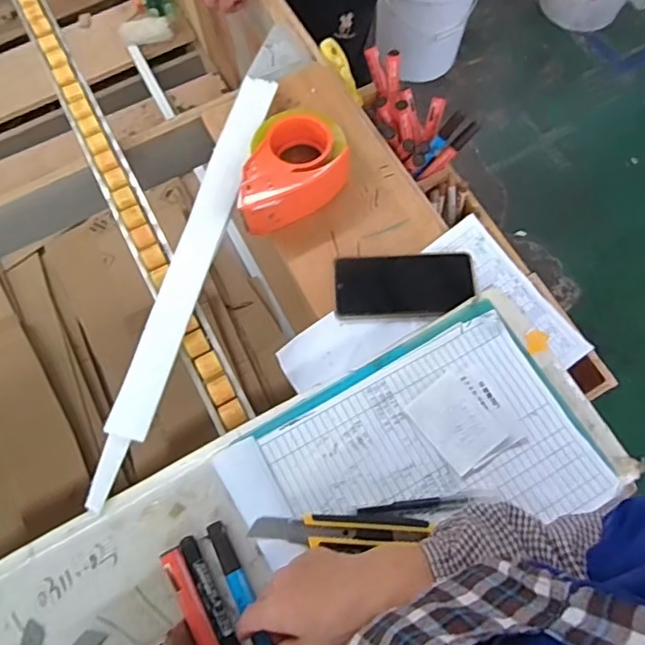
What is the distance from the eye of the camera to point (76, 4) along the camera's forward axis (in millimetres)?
1589

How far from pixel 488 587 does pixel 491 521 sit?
9.7cm

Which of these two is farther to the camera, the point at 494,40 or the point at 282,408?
the point at 494,40

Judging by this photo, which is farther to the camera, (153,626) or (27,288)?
(27,288)

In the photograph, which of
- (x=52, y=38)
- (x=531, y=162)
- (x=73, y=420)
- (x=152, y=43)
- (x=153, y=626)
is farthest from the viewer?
(x=531, y=162)

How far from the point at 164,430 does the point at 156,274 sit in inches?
22.36

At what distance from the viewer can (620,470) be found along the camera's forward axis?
529mm

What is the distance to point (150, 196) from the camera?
51.31 inches

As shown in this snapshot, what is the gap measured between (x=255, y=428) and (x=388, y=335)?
18.5 cm

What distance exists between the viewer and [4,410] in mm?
1070

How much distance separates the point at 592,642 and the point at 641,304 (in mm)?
1533

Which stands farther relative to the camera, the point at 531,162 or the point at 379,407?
the point at 531,162

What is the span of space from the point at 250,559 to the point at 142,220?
0.40m

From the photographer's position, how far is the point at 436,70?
170.1cm

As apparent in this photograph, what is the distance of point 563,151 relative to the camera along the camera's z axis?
5.506 ft

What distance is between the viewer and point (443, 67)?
1.70 m

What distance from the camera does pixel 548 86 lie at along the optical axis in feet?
5.64

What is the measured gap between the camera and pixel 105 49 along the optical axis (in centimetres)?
144.9

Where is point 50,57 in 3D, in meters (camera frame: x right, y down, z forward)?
(-0.362, -0.354, 0.743)

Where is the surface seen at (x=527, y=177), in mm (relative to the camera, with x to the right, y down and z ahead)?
(613, -434, 1648)

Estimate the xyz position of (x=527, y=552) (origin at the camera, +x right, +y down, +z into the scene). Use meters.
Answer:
(0.143, 0.160, 0.389)

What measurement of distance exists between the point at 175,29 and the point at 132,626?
1.45 m

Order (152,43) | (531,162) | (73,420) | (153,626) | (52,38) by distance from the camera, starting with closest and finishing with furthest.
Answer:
(153,626), (52,38), (73,420), (152,43), (531,162)
